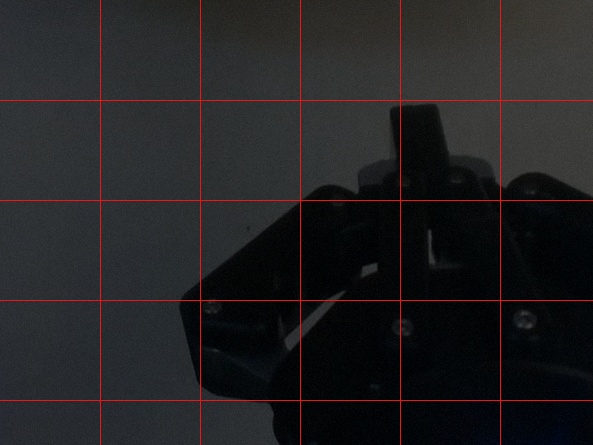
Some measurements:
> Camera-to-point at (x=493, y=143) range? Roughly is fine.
443 millimetres
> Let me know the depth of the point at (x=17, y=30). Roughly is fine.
450 millimetres
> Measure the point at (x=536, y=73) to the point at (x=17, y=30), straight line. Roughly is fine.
278 millimetres
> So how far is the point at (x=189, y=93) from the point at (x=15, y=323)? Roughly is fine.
188 millimetres
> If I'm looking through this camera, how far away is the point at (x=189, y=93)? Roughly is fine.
451 millimetres
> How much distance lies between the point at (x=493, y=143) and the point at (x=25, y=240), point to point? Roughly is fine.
278 millimetres
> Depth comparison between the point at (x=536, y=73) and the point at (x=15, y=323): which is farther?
the point at (x=15, y=323)
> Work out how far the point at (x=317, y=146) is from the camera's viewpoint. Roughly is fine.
453 millimetres
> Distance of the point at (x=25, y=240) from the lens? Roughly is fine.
491 millimetres
